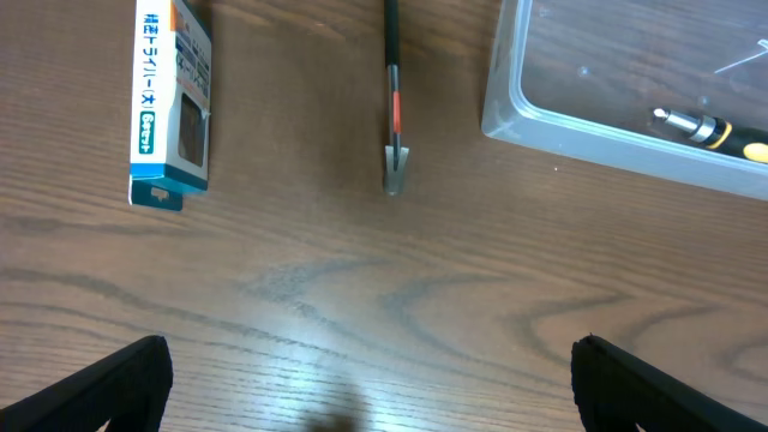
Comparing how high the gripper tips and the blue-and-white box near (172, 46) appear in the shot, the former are lower.
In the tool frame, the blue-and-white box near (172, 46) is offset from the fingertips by 5.4 inches to the left, 2.4 inches up and 7.9 inches forward.
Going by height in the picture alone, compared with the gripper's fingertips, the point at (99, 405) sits lower.
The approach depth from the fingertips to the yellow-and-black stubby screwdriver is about 10.5 inches.
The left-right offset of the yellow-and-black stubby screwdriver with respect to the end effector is 12.1 inches to the right.
